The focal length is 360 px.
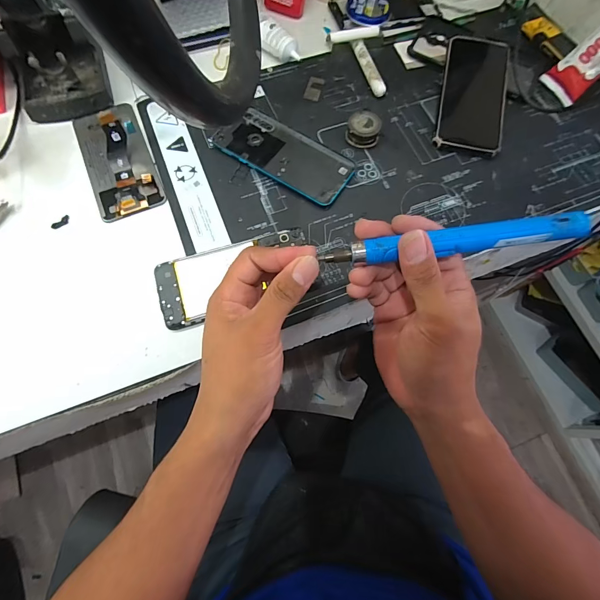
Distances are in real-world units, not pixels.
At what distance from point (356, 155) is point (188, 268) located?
0.784ft

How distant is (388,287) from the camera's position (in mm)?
287

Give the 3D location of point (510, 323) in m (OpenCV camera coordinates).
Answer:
(0.668, 0.071, 1.141)

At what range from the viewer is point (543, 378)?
1.110 m

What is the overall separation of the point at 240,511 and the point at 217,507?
19.8 cm

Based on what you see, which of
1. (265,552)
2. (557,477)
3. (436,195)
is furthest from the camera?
(557,477)

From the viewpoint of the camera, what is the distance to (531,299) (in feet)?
3.731

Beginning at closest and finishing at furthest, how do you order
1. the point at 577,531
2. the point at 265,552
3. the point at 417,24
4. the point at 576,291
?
1. the point at 577,531
2. the point at 265,552
3. the point at 417,24
4. the point at 576,291

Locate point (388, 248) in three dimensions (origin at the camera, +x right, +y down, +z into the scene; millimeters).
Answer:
(60, -36, 243)

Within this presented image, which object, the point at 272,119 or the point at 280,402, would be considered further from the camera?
the point at 280,402

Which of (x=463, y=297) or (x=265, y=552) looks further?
(x=265, y=552)

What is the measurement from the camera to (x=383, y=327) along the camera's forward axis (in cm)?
29.6

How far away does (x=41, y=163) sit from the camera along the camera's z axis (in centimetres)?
40.6

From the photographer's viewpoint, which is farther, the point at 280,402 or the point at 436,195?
the point at 280,402

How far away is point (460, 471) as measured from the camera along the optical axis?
27.3cm

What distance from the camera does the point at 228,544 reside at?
0.417 m

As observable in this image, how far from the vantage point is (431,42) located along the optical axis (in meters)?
0.493

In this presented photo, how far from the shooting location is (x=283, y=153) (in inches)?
16.50

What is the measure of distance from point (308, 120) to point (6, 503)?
3.805 ft

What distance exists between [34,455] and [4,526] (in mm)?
172

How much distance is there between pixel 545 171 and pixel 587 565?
39.7 centimetres

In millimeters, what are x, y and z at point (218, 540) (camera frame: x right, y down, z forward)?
(-95, 278, 420)

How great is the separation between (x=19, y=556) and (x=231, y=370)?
1102 mm
